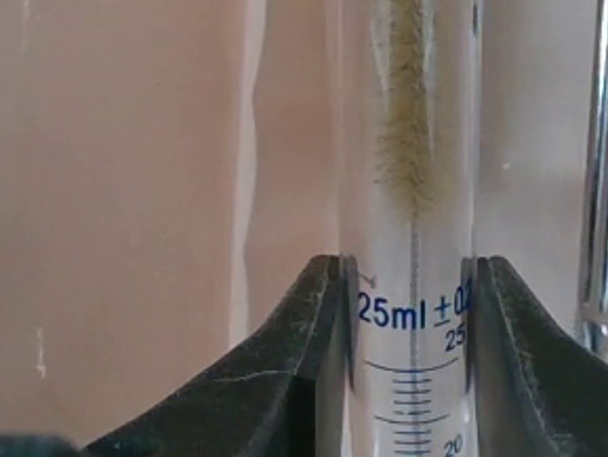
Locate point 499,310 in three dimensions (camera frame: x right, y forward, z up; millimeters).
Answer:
(25, 114, -10)

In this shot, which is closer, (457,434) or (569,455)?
(569,455)

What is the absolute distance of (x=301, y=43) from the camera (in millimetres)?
188

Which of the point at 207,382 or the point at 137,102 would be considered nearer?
the point at 207,382

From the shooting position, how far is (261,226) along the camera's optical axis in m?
0.19

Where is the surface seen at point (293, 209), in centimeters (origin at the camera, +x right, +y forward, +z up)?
(-0.2, 19.7, 0.4)

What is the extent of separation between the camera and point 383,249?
0.13m

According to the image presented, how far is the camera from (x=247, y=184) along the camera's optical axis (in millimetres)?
184

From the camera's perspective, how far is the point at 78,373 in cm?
14.3

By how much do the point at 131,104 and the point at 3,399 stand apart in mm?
47

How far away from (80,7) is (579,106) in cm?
10.6

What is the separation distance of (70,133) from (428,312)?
2.21 inches

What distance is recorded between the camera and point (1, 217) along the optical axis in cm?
12.2

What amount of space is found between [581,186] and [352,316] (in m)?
0.08

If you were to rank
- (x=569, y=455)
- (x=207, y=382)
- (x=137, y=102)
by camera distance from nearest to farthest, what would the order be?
(x=569, y=455) → (x=207, y=382) → (x=137, y=102)

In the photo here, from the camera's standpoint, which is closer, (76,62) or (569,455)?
(569,455)

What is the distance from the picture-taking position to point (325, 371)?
0.337 feet

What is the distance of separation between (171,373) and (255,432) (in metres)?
0.09

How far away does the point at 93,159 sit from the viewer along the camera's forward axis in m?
0.14

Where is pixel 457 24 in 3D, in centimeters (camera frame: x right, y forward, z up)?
(2.2, 12.7, 2.9)

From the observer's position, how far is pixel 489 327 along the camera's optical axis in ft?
0.37

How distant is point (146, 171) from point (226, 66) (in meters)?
0.03

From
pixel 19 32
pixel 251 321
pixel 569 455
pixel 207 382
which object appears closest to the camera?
pixel 569 455
